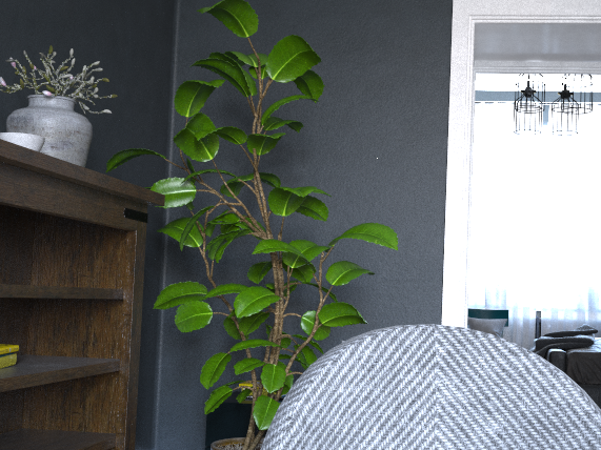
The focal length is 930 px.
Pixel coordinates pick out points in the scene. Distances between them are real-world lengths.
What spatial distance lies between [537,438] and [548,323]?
768 centimetres

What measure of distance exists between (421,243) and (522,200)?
4679 millimetres

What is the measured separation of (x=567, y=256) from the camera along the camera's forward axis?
858cm

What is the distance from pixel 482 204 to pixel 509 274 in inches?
28.2

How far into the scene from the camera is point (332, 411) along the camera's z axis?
1189 mm

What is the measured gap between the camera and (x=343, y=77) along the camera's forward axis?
4499 mm

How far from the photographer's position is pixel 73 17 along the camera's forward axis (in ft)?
11.8

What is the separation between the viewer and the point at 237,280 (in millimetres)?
4517

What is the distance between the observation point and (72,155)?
279 cm

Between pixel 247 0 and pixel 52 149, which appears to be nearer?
pixel 52 149

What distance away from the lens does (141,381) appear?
4361 millimetres

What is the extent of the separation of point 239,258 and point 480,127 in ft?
16.1

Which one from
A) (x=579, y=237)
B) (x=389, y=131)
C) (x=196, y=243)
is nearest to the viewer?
(x=196, y=243)

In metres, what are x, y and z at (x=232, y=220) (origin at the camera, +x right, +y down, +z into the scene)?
(-0.25, -0.02, 3.47)

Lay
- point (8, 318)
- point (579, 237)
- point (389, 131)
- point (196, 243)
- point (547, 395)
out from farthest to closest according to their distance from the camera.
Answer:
point (579, 237) → point (389, 131) → point (196, 243) → point (8, 318) → point (547, 395)

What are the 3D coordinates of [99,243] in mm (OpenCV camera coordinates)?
(-667, 62, 3178)

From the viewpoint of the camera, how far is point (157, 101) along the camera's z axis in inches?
176

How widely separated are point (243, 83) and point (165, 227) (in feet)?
2.23

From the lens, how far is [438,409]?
1.25 meters

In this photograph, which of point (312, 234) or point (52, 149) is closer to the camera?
point (52, 149)

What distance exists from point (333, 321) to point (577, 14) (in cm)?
203

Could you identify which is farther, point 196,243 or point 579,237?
point 579,237

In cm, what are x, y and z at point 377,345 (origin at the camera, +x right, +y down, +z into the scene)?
(10, 16, 125)
